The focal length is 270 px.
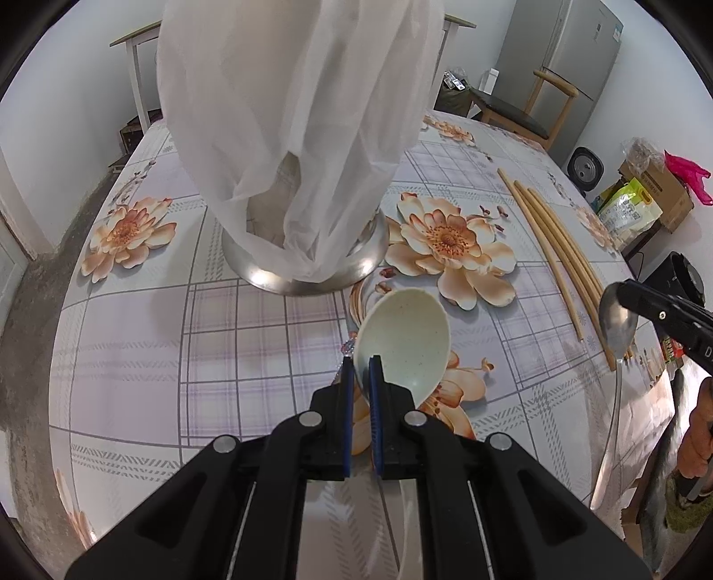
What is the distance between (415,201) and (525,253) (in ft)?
0.365

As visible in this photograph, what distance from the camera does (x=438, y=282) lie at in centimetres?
17.9

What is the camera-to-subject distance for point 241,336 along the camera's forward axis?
14.1 centimetres

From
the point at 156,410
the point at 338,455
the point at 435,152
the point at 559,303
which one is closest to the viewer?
the point at 338,455

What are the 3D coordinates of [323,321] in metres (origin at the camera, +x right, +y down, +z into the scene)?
(-0.019, 0.012, 0.153)

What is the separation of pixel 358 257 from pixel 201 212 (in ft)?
0.443

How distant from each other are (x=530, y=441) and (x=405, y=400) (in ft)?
0.354

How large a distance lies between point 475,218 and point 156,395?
27.5 centimetres

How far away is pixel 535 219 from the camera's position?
0.252 m

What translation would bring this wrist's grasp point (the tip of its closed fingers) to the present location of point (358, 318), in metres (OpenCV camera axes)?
(0.001, -0.024, 0.026)

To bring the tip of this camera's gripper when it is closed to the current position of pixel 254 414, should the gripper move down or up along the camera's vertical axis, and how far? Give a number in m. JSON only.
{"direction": "down", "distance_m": 0.021}

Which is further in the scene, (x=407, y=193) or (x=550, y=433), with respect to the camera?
(x=407, y=193)

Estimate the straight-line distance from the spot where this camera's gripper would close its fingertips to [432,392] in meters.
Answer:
0.042

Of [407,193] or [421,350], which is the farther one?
[407,193]

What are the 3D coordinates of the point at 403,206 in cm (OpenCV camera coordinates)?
(3.9, -7.8, 21.7)

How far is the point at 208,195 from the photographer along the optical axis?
96 millimetres

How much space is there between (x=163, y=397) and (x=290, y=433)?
96 mm

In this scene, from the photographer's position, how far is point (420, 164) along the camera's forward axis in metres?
0.262

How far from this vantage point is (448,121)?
14.21 inches

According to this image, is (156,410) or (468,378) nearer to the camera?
(156,410)

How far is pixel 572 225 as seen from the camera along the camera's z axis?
27.0cm

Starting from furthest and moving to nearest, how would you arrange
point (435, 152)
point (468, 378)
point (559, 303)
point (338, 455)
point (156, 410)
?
point (435, 152), point (559, 303), point (468, 378), point (156, 410), point (338, 455)

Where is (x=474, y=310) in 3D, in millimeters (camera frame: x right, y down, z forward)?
(78, 7, 171)

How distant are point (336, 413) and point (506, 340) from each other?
0.432 ft

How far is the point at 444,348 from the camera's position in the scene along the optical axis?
140mm

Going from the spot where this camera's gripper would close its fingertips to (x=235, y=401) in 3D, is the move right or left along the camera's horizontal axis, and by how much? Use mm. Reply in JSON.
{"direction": "left", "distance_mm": 60}

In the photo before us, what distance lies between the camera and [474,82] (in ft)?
4.823
